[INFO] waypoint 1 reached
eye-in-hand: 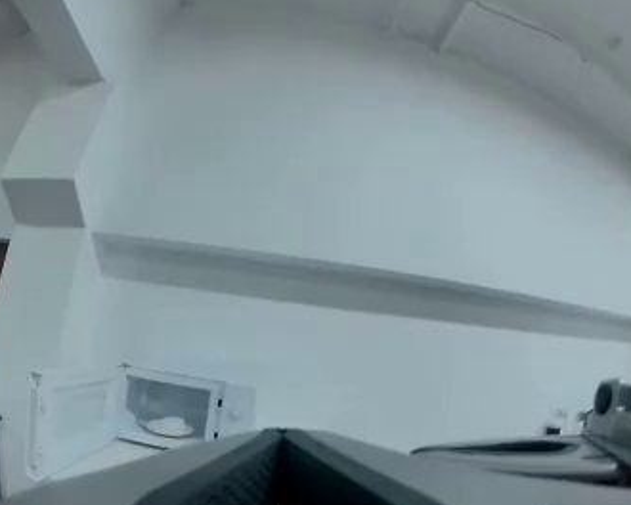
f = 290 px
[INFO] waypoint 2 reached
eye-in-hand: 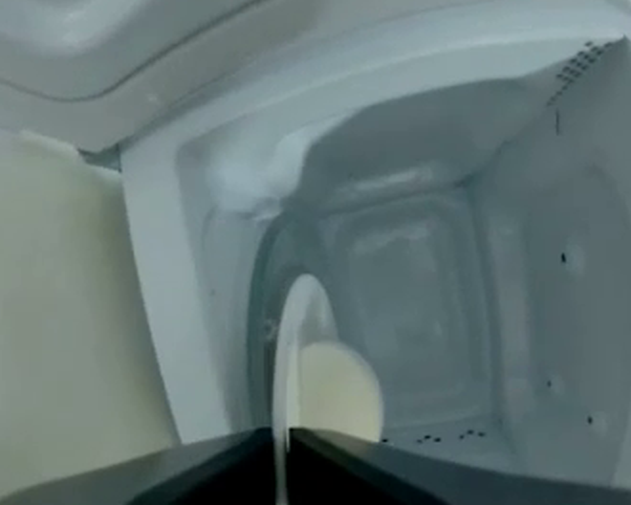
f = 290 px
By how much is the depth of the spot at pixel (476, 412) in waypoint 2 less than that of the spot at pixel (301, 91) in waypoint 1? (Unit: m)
1.07 m
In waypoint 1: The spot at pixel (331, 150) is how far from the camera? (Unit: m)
~1.27 m
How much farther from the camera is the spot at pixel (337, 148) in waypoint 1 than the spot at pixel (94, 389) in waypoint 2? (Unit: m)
1.18 m
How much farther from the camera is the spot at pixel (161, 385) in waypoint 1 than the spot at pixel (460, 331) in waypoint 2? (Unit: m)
0.62 m
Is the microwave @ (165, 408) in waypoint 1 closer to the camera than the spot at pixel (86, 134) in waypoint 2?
no
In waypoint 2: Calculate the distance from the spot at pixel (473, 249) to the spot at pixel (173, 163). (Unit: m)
~0.30 m
